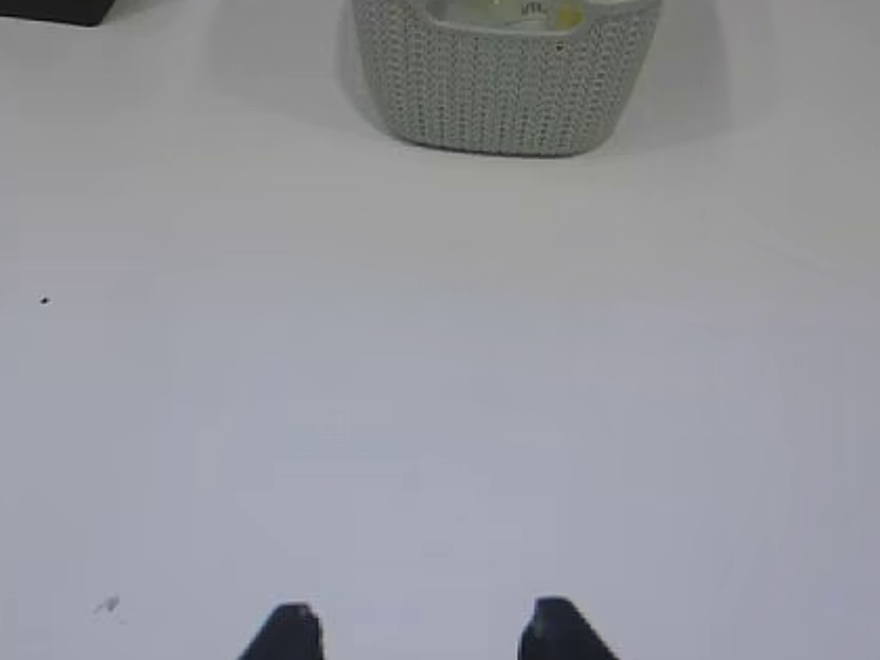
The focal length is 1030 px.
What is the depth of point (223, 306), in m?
0.45
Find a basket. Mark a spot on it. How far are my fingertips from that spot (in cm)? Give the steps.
Where the fingertips would meet: pixel (414, 632), depth ≈ 12.1 cm
Basket: pixel (459, 80), depth ≈ 48.3 cm
Ahead = object depth − fingertip depth = 48.3 − 12.1 = 36.2 cm
Right of the fingertips ≈ 1.8 cm
Down from the fingertips ≈ -18.3 cm
Distance = √(ahead² + right² + down²) = √(36.2² + 1.8² + (-18.3)²) = 40.6 cm
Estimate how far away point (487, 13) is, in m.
0.46
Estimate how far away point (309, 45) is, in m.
0.58
